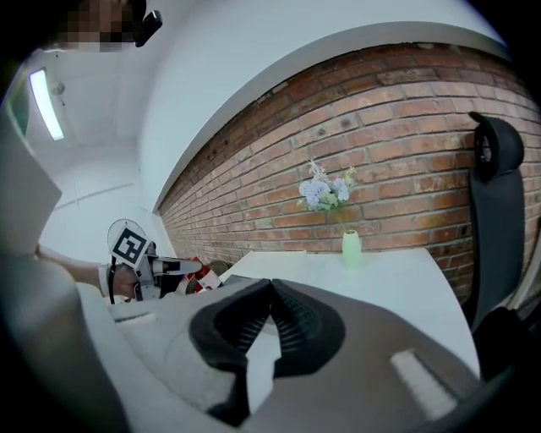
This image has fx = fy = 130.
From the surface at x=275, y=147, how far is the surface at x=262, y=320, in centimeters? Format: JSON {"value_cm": 53.2}
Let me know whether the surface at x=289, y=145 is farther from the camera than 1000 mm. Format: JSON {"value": false}
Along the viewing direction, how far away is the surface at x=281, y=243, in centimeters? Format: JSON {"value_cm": 60.6}
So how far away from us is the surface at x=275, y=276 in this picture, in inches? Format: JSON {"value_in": 13.5}
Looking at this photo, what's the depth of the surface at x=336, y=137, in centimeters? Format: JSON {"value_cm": 35.4}
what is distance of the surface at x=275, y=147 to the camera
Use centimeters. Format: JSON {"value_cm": 48.0}
